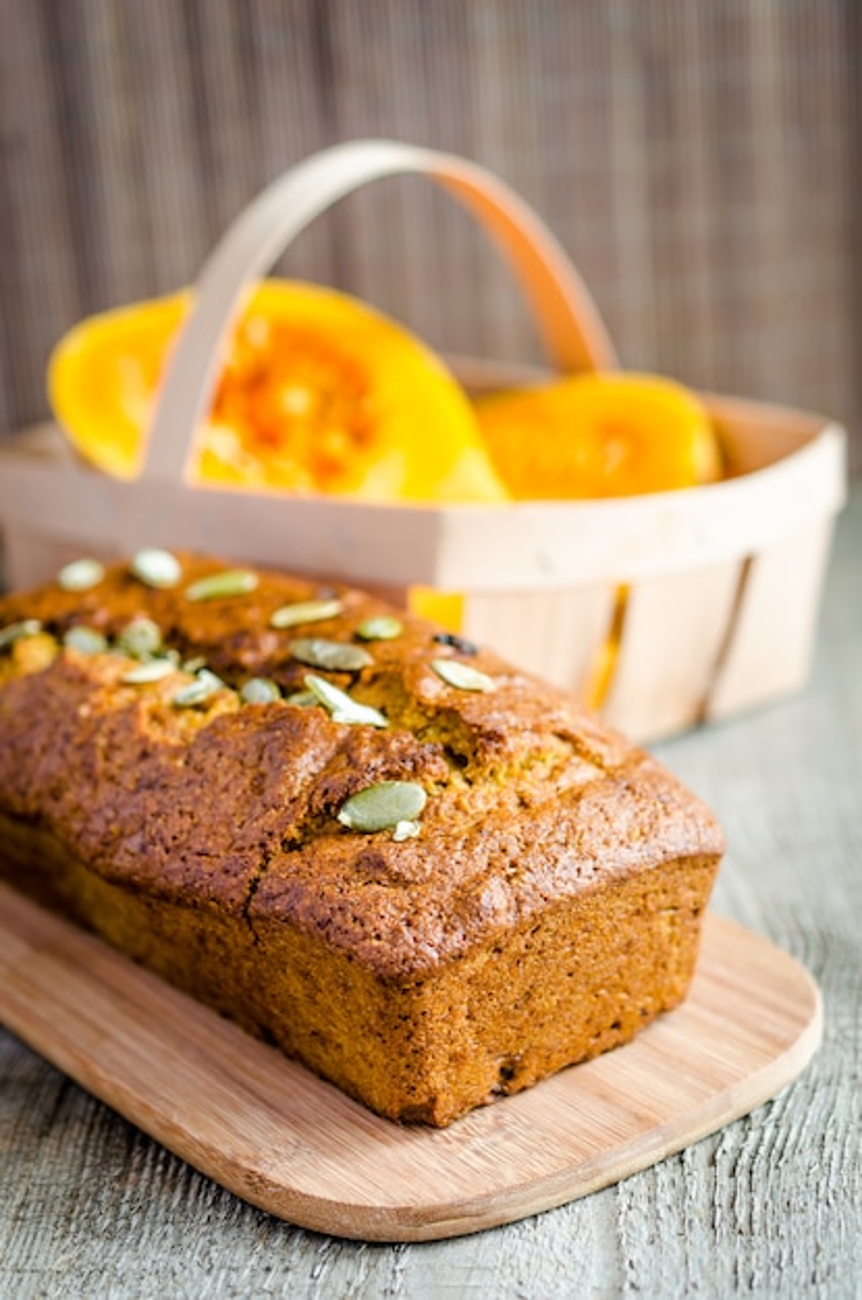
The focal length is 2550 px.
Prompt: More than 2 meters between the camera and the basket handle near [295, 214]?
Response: no

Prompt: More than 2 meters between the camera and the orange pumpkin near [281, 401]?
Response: no

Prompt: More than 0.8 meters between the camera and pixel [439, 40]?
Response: yes

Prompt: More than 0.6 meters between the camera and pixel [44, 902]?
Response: yes

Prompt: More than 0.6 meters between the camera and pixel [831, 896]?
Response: yes

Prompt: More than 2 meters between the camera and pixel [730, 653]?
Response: no

